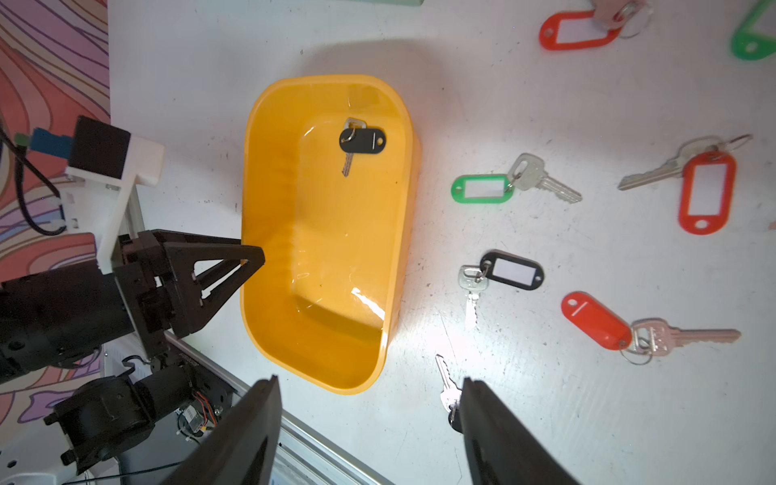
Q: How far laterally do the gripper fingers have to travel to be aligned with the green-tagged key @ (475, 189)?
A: Approximately 3.3 inches to the right.
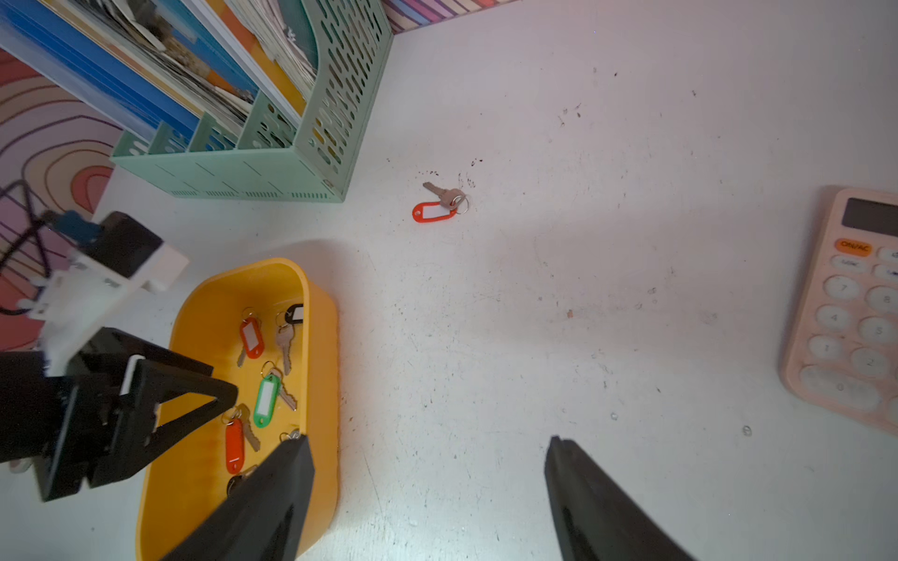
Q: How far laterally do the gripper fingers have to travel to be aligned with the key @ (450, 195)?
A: Approximately 0.6 inches to the right.
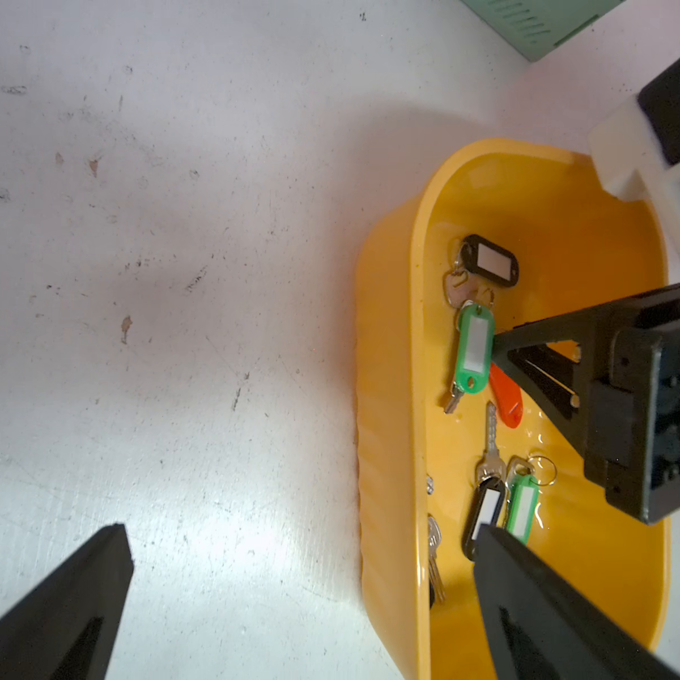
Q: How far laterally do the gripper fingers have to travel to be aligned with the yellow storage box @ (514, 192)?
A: Approximately 4.3 inches to the right.
